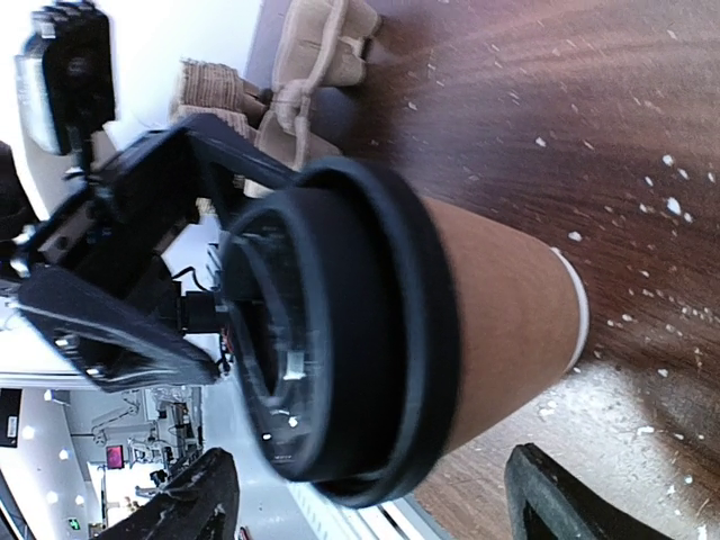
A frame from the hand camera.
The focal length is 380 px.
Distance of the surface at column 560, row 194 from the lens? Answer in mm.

roughly 132 millimeters

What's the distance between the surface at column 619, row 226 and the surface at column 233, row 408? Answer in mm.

roughly 546 millimeters

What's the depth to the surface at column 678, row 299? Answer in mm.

roughly 93 millimeters

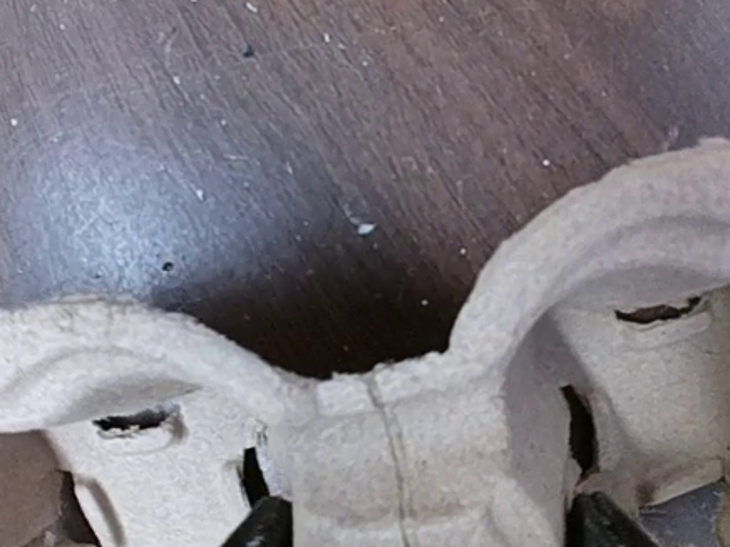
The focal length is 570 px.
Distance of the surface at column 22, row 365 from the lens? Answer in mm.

roughly 68 millimeters

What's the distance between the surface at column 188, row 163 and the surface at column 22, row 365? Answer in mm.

roughly 57 millimeters

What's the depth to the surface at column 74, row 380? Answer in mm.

roughly 72 millimeters

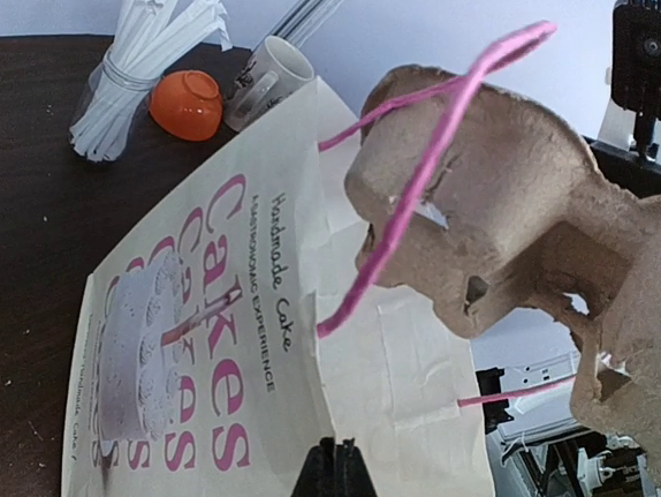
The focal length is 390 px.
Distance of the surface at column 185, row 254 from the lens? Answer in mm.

roughly 183 millimeters

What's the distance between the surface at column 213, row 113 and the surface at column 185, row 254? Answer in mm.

roughly 374 millimeters

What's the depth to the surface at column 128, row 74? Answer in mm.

roughly 295 millimeters

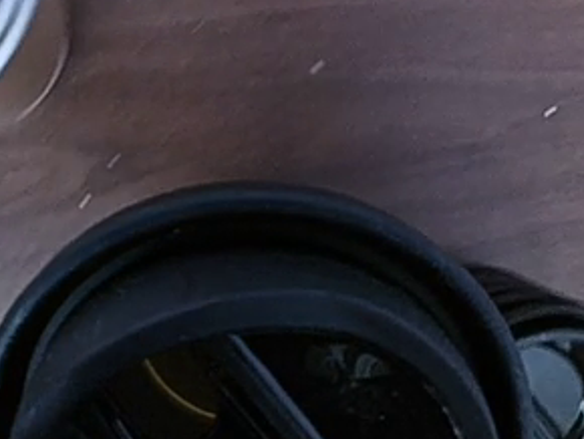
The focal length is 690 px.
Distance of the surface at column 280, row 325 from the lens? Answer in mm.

roughly 82 millimeters

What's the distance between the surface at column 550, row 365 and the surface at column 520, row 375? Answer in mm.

roughly 120 millimeters

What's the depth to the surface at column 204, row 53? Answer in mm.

roughly 227 millimeters

